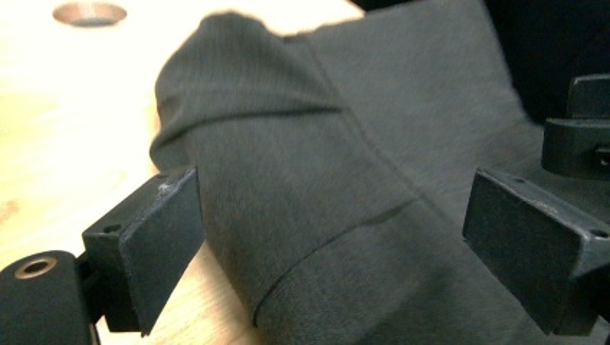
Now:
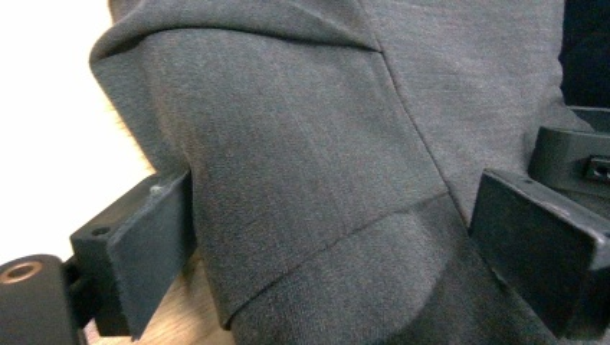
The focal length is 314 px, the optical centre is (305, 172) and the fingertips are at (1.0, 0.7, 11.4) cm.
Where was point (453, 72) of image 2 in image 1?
[410, 115]
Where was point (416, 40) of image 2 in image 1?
[375, 97]
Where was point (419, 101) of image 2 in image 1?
[382, 140]
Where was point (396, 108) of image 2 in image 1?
[363, 148]
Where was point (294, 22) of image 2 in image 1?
[281, 103]
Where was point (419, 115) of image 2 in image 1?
[384, 150]
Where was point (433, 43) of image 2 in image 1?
[390, 97]
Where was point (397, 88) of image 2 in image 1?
[363, 133]
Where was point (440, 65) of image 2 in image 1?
[398, 111]
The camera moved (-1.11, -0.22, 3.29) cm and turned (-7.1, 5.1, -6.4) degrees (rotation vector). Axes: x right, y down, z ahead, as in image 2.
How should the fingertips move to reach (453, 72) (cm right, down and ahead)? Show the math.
In image 1: (410, 115)
Lens distortion: small
Without the rotation = (410, 115) rotated by (7.1, -5.1, 6.4) degrees = (390, 87)
Shift in x = 390 - 453 = -63 px
Pixels from centre = 390 - 305 = 85 px
Depth = (focal length * move right - pixels from centre * move ahead) / shift = (314 * (-1.11) - 85 * 3.29) / (-63) = (-348.54 - 279.65) / (-63) = -628.19 / (-63) = 10.0 cm
Right of the camera = (x - centre x) * depth / focal length = (453 - 305) * 10.0 / 314 = 4.7 cm
Down from the camera = (y - centre y) * depth / focal length = (72 - 172) * 10.0 / 314 = -3.2 cm
Offset = (right, down, depth) - fingertips = (4.7, -3.2, 10.0) - (1.0, 0.7, 11.4) = (3.7, -3.9, -1.4) cm
Between the fingers? no
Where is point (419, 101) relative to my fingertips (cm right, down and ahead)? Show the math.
In image 1: (382, 140)
Lens distortion: small
Without the rotation = (382, 140) rotated by (7.1, -5.1, 6.4) degrees = (359, 108)
Shift in x = 359 - 419 = -60 px
Pixels from centre = 359 - 305 = 54 px
Depth = (focal length * move right - pixels from centre * move ahead) / shift = (314 * (-1.11) - 54 * 3.29) / (-60) = (-348.54 - 177.66) / (-60) = -526.2 / (-60) = 8.8 cm
Right of the camera = (x - centre x) * depth / focal length = (419 - 305) * 8.8 / 314 = 3.2 cm
Down from the camera = (y - centre y) * depth / focal length = (101 - 172) * 8.8 / 314 = -2.0 cm
Offset = (right, down, depth) - fingertips = (3.2, -2.0, 8.8) - (1.0, 0.7, 11.4) = (2.2, -2.7, -2.6) cm
Between the fingers? no
